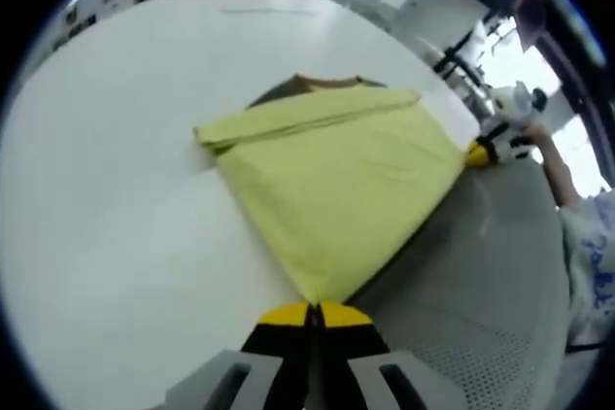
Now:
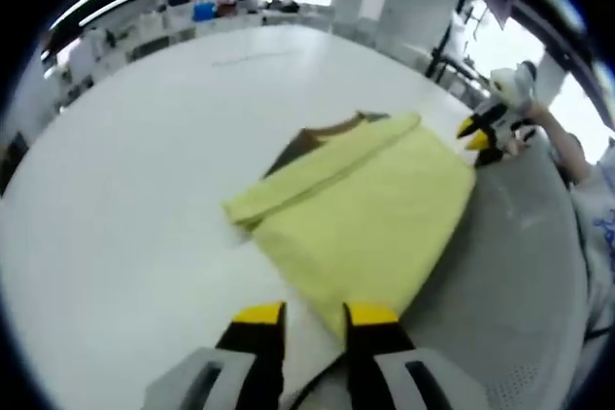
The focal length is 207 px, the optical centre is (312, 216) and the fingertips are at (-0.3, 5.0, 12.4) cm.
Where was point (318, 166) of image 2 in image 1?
[303, 109]
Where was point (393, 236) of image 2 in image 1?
[372, 197]
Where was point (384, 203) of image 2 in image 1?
[367, 162]
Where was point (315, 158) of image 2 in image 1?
[301, 102]
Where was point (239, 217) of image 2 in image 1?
[207, 139]
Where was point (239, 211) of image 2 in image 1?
[209, 133]
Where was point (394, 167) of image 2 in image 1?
[384, 133]
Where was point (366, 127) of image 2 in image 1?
[361, 89]
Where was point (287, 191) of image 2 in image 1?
[264, 125]
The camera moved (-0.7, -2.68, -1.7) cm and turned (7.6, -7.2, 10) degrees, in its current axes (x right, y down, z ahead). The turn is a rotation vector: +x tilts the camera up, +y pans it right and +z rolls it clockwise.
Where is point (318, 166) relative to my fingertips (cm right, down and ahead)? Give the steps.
Match in image 1: (303, 109)
Lens distortion: too large to triangulate
Estimated depth ≈ 21.5 cm
Right of the camera = (x − centre x) × depth ÷ focal length = (318 − 312) × 21.5 ÷ 207 = 0.6 cm
Down from the camera = (y − centre y) × depth ÷ focal length = (166 − 216) × 21.5 ÷ 207 = -5.2 cm
From the fingertips = (right, down, depth) − fingertips = (0.6, -5.2, 21.5) − (-0.3, 5.0, 12.4) = (0.9, -10.2, 9.1) cm
Between the fingers? no
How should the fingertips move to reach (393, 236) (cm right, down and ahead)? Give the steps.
Match in image 1: (372, 197)
Lens distortion: too large to triangulate
Estimated depth ≈ 19.4 cm
Right of the camera ≈ 8.1 cm
Down from the camera ≈ 2.0 cm
From the fingertips = (right, down, depth) − fingertips = (8.1, 2.0, 19.4) − (-0.3, 5.0, 12.4) = (8.4, -3.0, 7.0) cm
Between the fingers? no
